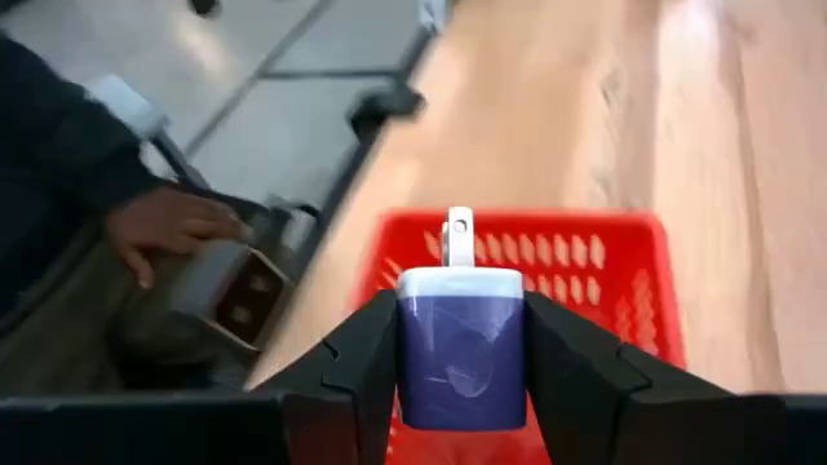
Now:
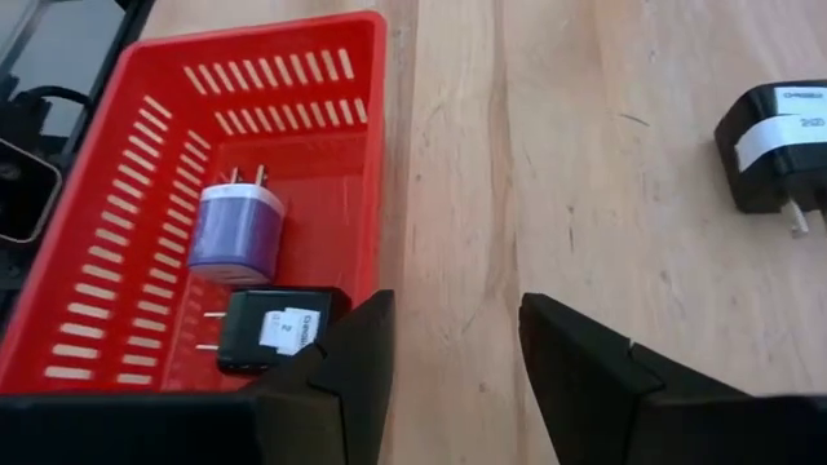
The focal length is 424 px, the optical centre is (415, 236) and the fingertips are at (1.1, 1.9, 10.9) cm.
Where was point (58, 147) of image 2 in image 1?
[287, 257]
